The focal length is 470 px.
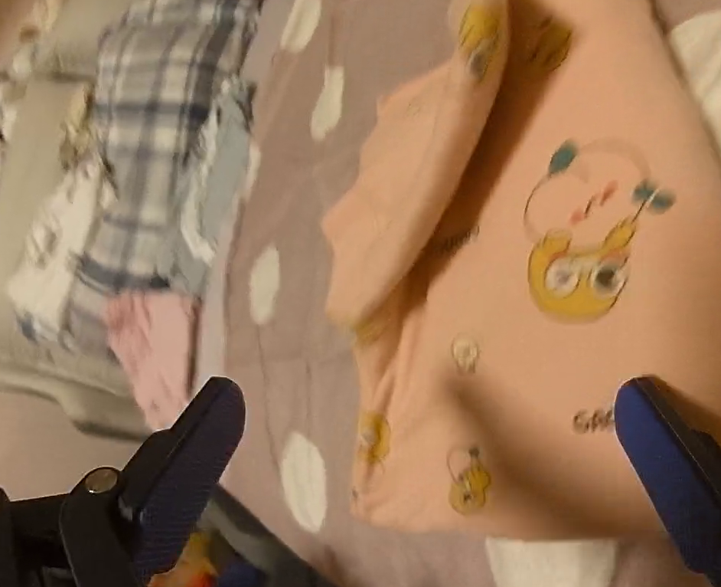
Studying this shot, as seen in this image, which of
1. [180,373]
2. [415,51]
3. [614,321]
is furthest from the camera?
[180,373]

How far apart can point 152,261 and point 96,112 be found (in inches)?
13.39

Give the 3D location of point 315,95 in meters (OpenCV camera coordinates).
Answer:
(-0.046, -0.182, 0.411)

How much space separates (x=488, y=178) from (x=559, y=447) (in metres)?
0.09

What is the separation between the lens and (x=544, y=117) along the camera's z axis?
133 mm

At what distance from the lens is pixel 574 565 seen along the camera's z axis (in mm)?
130

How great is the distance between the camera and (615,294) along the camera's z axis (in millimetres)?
110

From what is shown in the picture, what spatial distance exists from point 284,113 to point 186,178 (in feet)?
0.91

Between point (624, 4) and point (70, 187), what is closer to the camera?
point (624, 4)

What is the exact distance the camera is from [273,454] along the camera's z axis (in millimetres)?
344

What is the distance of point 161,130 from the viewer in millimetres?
679

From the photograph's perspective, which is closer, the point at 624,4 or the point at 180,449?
the point at 180,449

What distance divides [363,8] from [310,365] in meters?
0.31

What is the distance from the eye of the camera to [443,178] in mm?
148

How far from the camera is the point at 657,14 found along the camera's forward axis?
0.428ft

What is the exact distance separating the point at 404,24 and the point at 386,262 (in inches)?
9.01

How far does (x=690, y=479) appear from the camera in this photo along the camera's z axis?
2.45 inches

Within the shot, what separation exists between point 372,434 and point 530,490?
0.279 ft

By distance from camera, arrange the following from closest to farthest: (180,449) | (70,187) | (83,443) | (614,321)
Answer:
(180,449) < (614,321) < (70,187) < (83,443)

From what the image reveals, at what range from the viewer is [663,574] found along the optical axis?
0.10 metres

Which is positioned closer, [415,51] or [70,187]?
[415,51]

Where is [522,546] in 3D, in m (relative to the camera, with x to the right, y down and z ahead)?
(0.056, 0.096, 0.151)

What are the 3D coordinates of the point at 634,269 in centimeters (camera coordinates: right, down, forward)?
(6.9, -0.5, 10.6)
